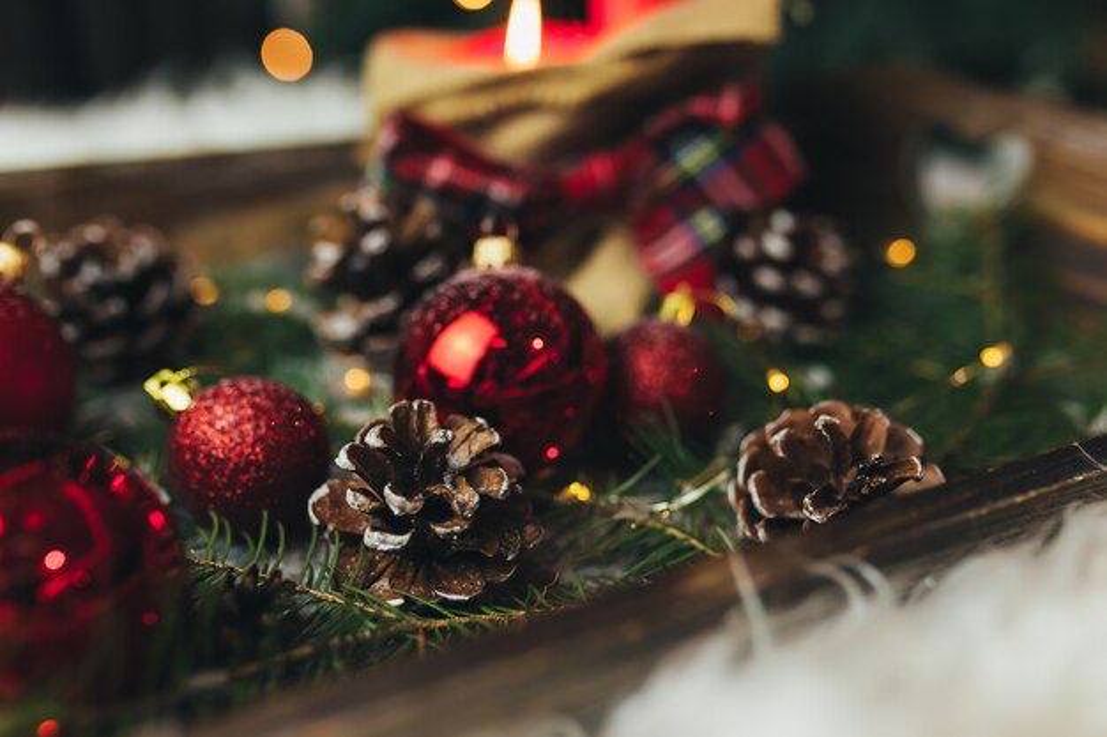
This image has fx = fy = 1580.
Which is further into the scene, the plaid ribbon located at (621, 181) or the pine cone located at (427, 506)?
I'd go with the plaid ribbon.
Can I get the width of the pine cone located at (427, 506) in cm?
About 5cm across.
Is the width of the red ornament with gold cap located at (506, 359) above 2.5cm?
yep
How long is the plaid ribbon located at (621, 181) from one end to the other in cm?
My estimate is 14cm.
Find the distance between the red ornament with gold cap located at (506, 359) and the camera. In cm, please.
Roughly 41cm from the viewpoint.
